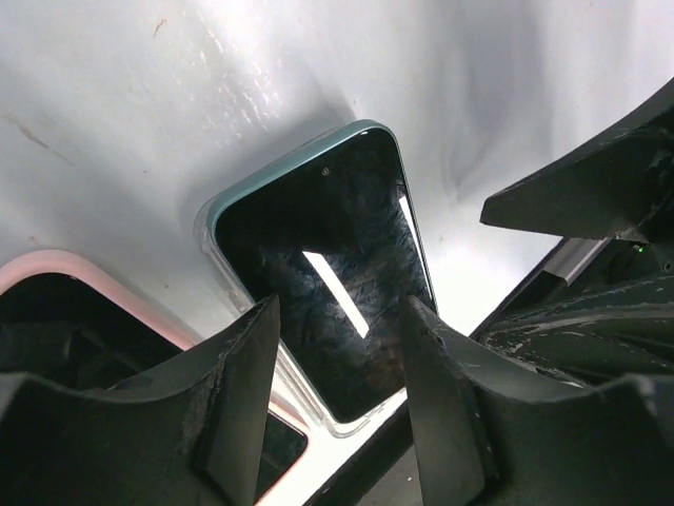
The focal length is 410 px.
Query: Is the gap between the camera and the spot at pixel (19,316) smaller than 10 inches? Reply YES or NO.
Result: YES
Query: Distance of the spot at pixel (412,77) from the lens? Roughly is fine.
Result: 7 inches
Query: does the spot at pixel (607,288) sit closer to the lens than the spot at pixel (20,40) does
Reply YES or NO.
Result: NO
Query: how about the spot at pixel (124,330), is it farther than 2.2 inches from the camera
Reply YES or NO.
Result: YES
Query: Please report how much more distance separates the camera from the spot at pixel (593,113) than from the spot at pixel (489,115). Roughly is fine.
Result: 2 inches
